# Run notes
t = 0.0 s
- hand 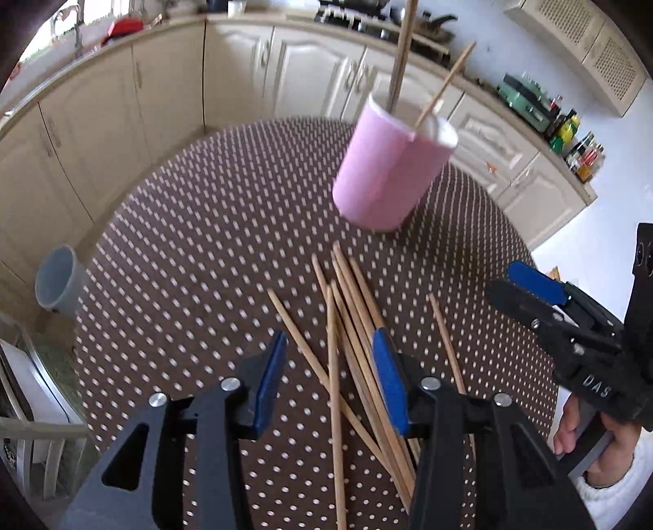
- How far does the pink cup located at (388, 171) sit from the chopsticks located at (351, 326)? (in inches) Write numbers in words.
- Five inches.
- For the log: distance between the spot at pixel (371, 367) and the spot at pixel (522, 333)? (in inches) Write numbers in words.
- Nine inches.
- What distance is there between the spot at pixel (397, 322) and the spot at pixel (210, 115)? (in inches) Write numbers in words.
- Fifty-eight inches.
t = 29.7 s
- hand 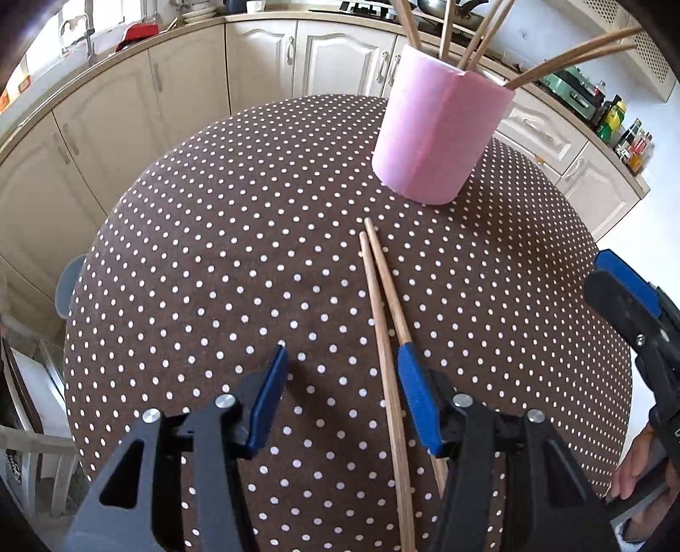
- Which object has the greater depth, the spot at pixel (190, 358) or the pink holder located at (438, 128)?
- The pink holder located at (438, 128).
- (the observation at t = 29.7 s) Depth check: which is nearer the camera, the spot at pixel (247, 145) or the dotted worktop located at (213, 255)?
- The dotted worktop located at (213, 255).
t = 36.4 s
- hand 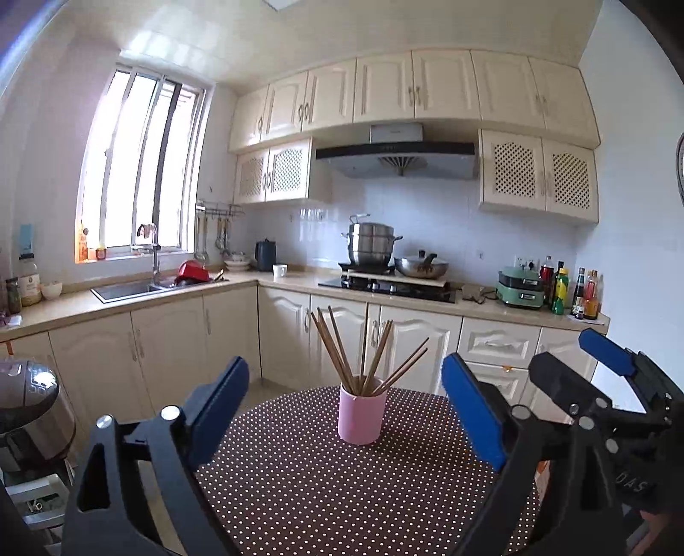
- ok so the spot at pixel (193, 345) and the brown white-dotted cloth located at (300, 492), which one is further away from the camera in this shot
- The spot at pixel (193, 345).
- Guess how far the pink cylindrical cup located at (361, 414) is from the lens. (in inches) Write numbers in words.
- Sixteen inches.
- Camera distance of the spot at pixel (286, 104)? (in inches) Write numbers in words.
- Sixty inches.
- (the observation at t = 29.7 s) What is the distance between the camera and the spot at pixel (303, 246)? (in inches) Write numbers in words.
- Six inches.
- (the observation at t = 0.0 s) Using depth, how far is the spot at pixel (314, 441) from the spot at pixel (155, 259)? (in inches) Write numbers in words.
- Seven inches.
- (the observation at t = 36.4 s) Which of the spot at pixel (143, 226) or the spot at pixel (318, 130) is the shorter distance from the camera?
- The spot at pixel (143, 226).
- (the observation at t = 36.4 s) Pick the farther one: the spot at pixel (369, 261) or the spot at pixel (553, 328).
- The spot at pixel (369, 261).
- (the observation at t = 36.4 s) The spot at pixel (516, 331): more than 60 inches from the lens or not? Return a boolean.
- False
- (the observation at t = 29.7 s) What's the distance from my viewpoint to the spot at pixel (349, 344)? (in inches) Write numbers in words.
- Five inches.
